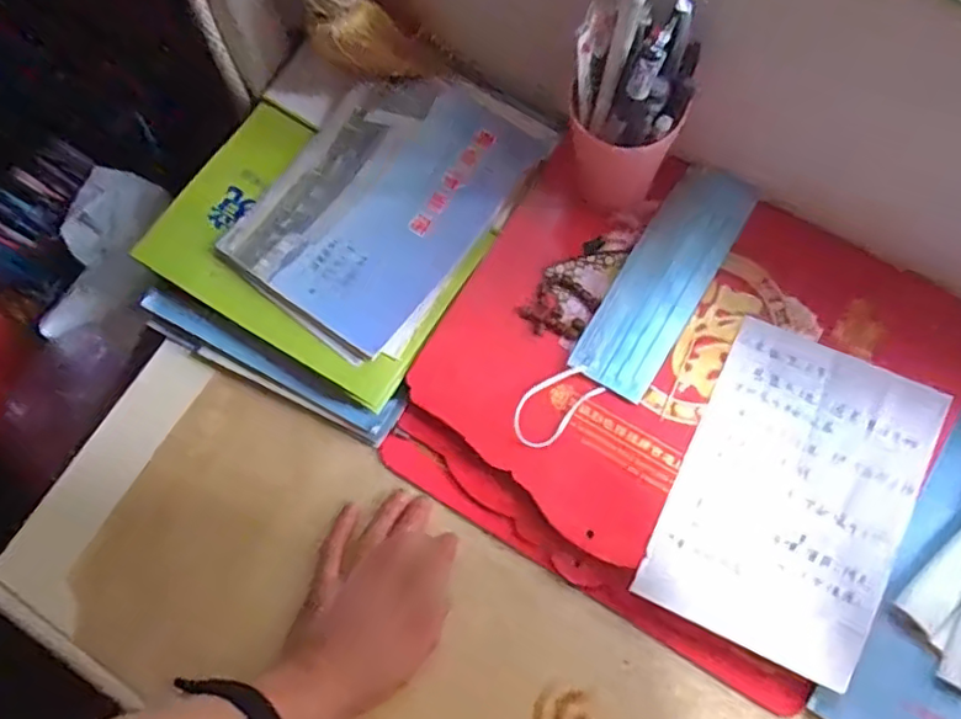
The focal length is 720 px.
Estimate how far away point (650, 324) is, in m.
0.506
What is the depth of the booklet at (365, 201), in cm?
53.5
